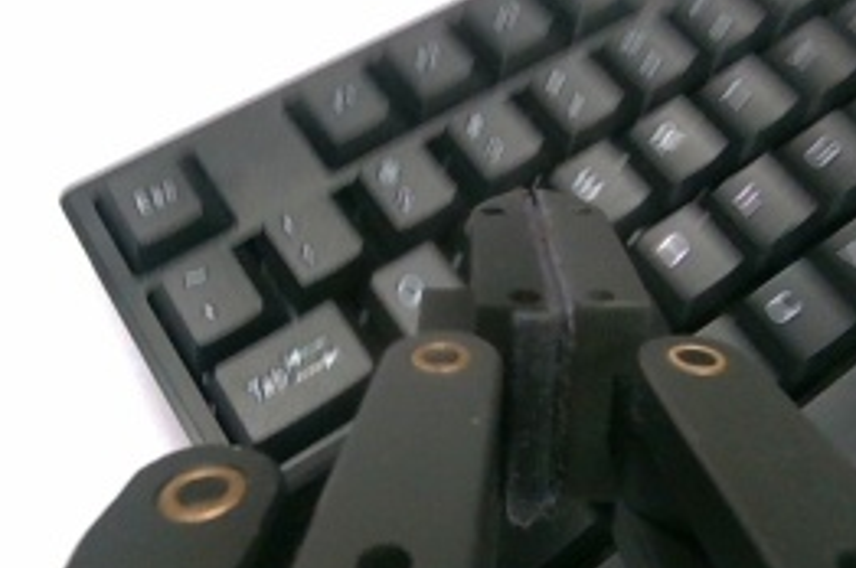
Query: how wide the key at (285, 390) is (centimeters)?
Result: roughly 2.4 centimeters
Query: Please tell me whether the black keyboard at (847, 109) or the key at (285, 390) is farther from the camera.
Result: The black keyboard is the more distant one.
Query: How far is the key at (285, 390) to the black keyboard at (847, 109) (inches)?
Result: 4.6 inches or so.
